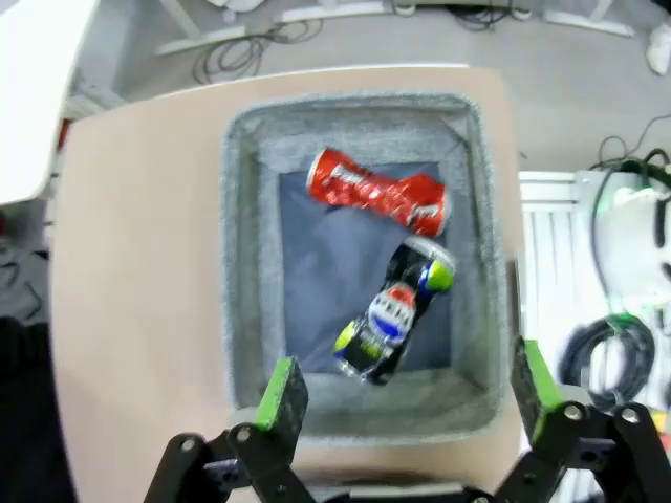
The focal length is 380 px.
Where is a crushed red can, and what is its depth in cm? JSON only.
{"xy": [415, 199], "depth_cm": 32.0}
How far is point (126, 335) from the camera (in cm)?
40.0
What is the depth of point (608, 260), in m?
0.421
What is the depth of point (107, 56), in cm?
144.1
